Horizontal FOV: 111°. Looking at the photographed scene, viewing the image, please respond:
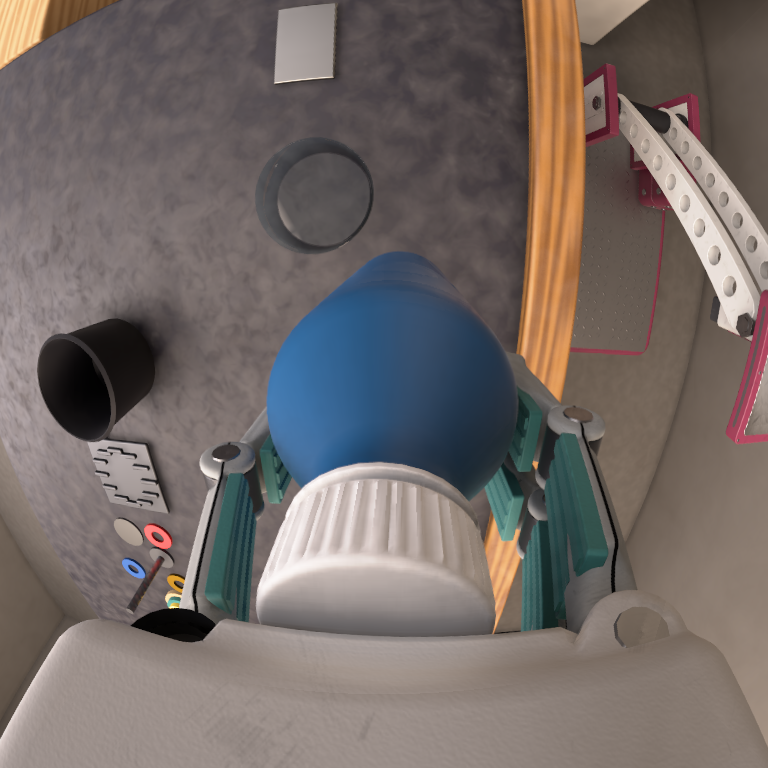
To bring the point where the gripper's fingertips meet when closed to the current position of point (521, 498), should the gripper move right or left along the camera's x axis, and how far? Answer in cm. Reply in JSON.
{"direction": "right", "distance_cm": 3.4}

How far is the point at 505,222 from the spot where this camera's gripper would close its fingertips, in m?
0.487

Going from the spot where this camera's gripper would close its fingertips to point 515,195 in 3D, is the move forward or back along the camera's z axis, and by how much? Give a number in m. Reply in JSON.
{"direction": "forward", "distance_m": 0.369}

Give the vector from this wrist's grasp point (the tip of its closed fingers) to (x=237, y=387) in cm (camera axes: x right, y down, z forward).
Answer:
(-25.0, -0.9, 50.2)

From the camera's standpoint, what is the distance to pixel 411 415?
65 mm

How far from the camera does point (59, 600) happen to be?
8.192 feet

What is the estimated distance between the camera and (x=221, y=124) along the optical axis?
469mm

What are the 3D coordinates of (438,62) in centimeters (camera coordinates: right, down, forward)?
(7.7, -45.5, 42.6)

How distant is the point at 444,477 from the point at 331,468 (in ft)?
0.059

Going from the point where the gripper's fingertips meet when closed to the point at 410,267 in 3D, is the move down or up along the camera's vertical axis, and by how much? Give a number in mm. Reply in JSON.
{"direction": "up", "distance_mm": 54}

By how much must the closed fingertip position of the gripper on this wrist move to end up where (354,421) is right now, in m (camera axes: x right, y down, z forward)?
(-0.009, -0.008, -0.064)

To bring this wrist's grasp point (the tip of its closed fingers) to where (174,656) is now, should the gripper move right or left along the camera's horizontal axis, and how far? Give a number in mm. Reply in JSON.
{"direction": "left", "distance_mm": 26}

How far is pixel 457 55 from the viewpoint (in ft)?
1.377

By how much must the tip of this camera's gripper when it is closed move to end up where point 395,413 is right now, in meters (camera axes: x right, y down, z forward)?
(-0.002, -0.010, -0.064)

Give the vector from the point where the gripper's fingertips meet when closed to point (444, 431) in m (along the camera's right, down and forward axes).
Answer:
(0.006, -0.006, -0.063)

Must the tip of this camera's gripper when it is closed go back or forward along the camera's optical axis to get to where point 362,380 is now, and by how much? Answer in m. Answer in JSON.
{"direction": "back", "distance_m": 0.060}

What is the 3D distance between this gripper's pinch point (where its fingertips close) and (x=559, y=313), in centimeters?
48.3

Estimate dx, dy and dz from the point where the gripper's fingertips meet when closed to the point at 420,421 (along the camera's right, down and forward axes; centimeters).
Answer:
(0.2, -0.8, -6.4)

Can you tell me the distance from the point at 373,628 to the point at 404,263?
12.7cm
